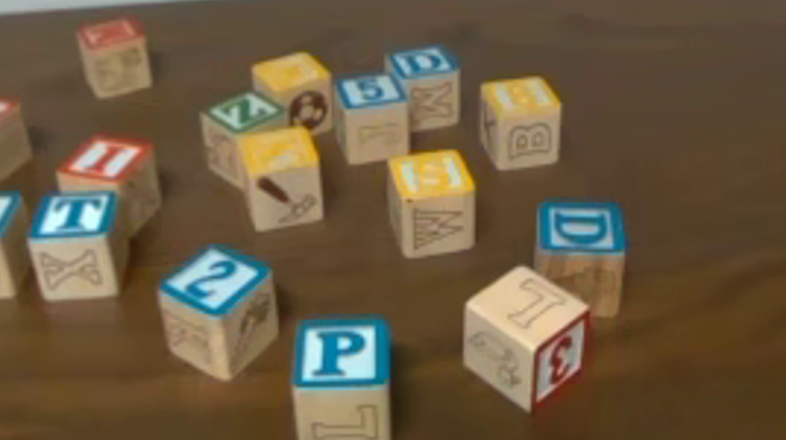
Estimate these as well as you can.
> To make the pale wooden cube at pixel (523, 321) bump the red-faced cube at pixel (112, 162) by a sideways shove, should the shove go leftward or rightward, as the camera sees it?
Leftward
> Looking from the camera, where would a wedge on the red-faced cube at pixel (112, 162) stop it from drifting sideways into the pale wooden cube at pixel (523, 321), left or right?
Right
